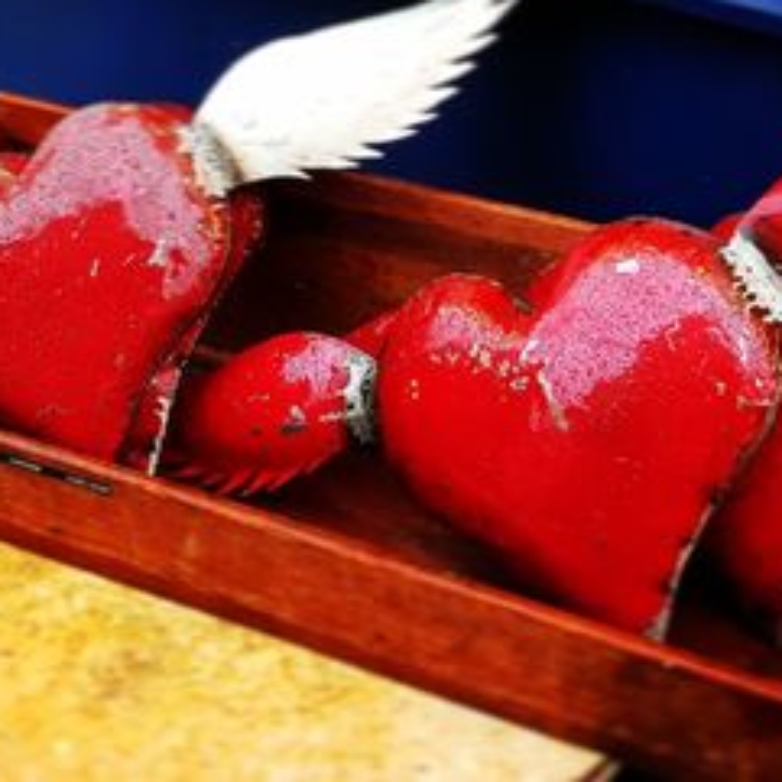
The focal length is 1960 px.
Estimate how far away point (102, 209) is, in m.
1.119
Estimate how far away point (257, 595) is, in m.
1.054
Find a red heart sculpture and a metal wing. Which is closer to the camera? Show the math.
Red heart sculpture: at (585, 413), depth ≈ 101.5 cm
Metal wing: at (348, 85), depth ≈ 113.3 cm
Comparison: 101.5 < 113.3
Closer to the camera: red heart sculpture
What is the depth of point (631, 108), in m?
1.371
